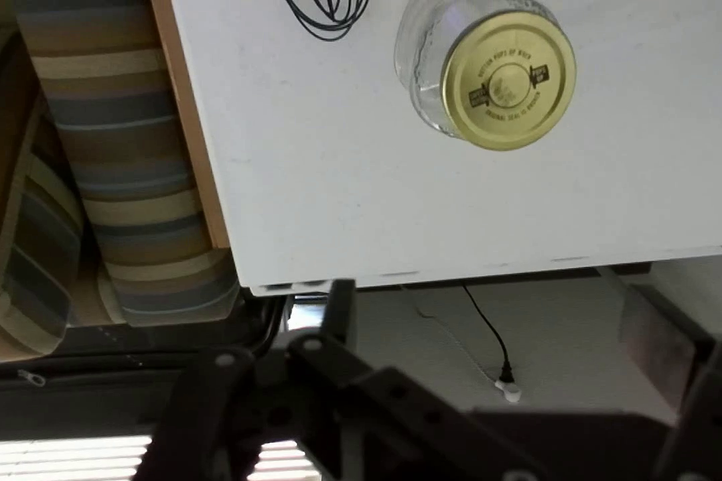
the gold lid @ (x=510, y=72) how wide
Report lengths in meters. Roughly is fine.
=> 0.07 m
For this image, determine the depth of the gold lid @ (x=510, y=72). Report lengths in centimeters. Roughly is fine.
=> 24 cm
